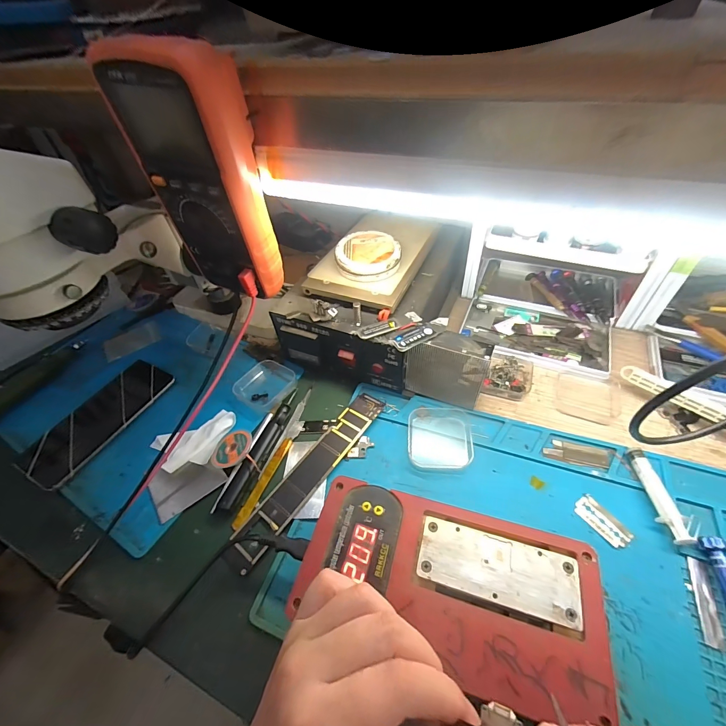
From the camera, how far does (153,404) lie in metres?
0.41

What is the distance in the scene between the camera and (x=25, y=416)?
0.42 metres

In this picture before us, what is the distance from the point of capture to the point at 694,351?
397 millimetres

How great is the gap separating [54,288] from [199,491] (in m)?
0.22

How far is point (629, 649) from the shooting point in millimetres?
238

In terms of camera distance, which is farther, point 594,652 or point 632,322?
point 632,322

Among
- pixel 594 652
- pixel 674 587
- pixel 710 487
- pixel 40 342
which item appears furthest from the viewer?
pixel 40 342

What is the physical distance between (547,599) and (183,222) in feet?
1.25

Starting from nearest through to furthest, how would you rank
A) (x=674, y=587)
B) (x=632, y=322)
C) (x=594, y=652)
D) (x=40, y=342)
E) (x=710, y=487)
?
(x=594, y=652), (x=674, y=587), (x=710, y=487), (x=632, y=322), (x=40, y=342)

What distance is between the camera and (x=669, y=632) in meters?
0.24

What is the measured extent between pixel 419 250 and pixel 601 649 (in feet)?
1.24

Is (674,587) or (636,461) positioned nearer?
(674,587)

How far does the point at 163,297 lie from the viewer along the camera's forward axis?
0.55 metres

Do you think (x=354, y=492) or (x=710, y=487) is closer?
(x=354, y=492)

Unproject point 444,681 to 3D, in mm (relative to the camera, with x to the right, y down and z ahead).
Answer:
(38, 150, 160)

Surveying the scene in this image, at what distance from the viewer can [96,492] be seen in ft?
1.13

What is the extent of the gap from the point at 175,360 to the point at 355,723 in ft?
1.36

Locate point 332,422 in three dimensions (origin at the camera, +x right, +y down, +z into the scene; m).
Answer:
(-0.034, 0.067, 0.381)

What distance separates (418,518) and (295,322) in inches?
9.32

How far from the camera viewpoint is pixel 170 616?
0.856 feet

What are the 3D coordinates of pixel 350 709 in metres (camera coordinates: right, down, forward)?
(-0.005, 0.147, 0.144)

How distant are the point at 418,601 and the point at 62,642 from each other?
114.9 centimetres

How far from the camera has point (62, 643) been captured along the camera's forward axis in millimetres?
848
